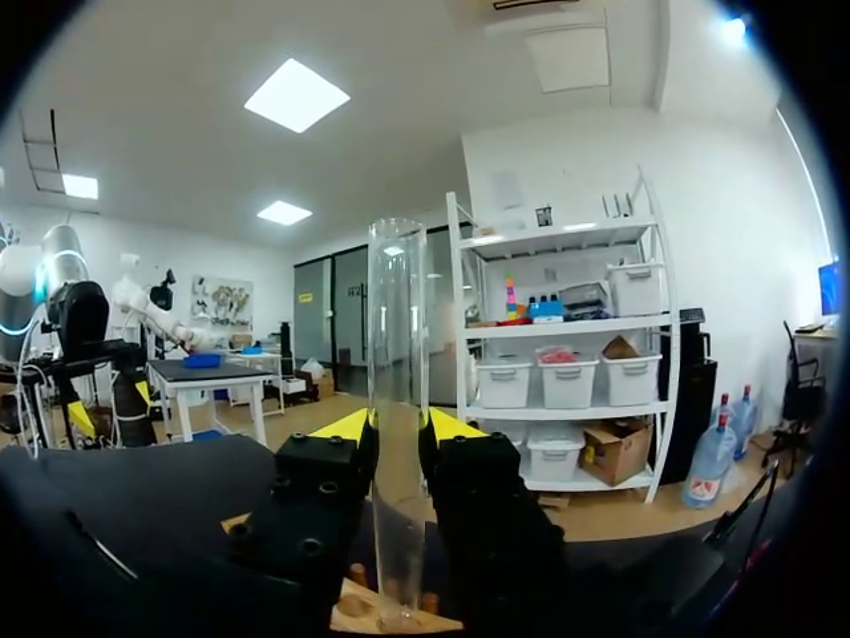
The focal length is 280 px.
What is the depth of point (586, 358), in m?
1.15
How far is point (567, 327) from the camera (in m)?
1.15
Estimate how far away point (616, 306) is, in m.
1.05
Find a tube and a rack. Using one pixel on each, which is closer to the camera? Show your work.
Tube: at (408, 395), depth ≈ 9.2 cm
Rack: at (550, 242), depth ≈ 138.8 cm
Depths: 9.2 < 138.8
Closer to the camera: tube
